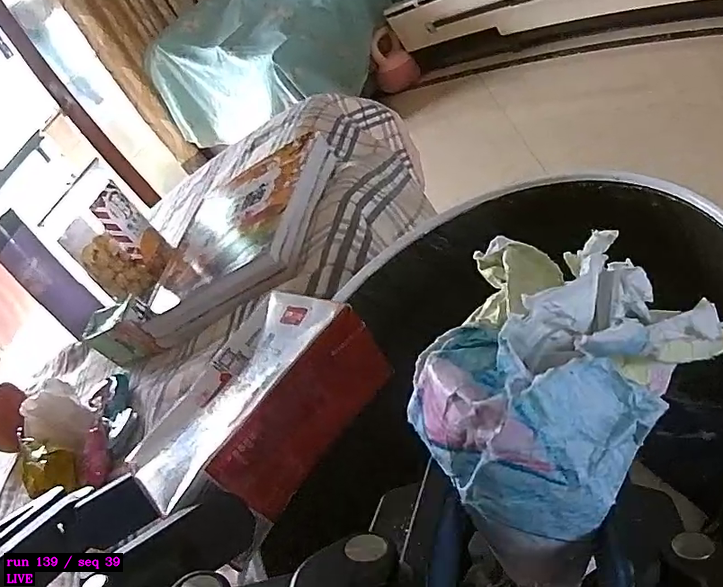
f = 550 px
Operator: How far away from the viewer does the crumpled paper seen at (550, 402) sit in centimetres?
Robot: 7.8 cm
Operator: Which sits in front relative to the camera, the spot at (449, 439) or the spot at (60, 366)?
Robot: the spot at (449, 439)
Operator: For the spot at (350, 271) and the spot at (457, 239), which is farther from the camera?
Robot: the spot at (350, 271)
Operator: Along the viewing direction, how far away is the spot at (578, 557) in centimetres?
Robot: 8.1 cm
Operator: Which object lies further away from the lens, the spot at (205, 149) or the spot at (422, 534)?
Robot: the spot at (205, 149)
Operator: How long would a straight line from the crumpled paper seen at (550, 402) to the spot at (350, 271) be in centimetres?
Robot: 26.7 cm
